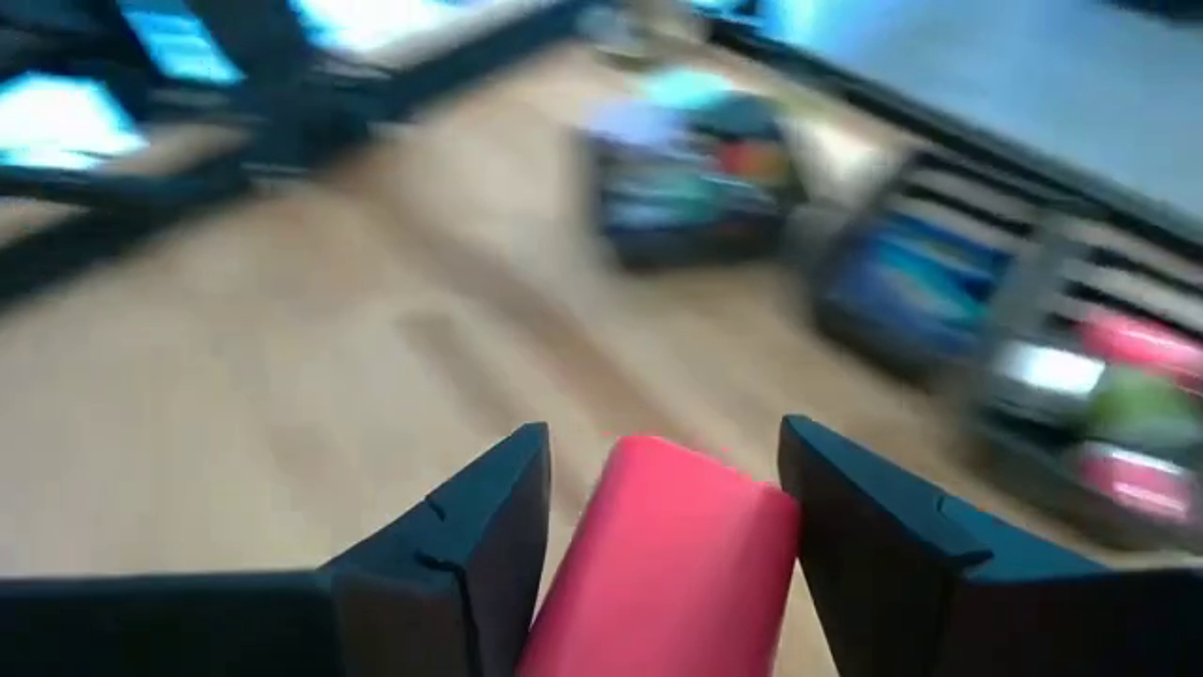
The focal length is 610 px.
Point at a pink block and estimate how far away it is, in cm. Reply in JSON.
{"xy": [670, 585], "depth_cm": 8.0}
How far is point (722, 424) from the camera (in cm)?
35.2
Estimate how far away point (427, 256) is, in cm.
46.0
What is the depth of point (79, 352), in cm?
43.2
